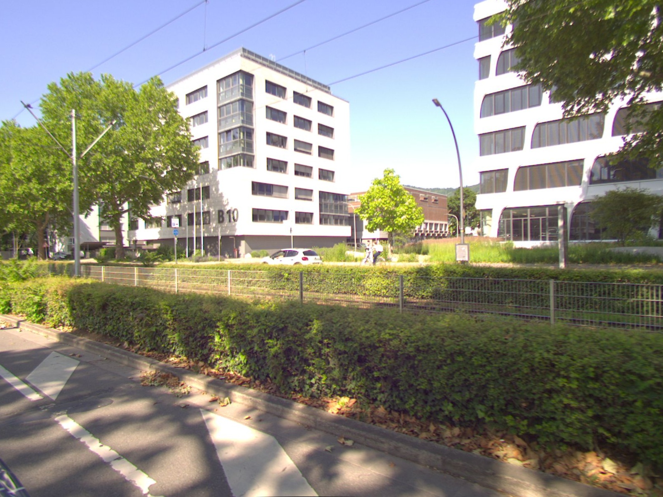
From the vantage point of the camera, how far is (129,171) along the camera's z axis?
4066cm

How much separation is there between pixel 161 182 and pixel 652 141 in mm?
40151

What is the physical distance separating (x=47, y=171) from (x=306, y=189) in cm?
3180

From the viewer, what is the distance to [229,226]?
51.2 m

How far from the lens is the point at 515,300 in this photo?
9.75 meters

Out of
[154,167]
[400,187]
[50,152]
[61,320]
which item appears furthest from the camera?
[154,167]

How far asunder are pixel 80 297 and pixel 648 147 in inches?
887

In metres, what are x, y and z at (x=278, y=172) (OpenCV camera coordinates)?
(-7.14, -9.92, 54.84)

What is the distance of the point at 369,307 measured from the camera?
962 cm

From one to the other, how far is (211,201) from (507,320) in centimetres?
5000

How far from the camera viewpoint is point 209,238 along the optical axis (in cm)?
5487

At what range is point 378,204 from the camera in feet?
107

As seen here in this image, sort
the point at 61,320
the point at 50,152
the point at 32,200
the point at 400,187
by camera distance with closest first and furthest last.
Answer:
the point at 61,320 < the point at 400,187 < the point at 50,152 < the point at 32,200

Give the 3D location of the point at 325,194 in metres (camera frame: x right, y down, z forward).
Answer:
(-1.07, -8.38, 65.11)

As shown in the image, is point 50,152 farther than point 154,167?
No

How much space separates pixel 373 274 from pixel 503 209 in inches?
1226

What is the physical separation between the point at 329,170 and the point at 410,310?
183 feet

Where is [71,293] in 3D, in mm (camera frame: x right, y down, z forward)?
(-4792, 816, 7394)

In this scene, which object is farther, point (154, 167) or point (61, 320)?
point (154, 167)

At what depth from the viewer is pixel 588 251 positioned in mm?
22475

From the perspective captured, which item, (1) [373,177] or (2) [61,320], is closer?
(2) [61,320]

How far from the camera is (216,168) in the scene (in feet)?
173

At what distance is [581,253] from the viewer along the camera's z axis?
74.8ft
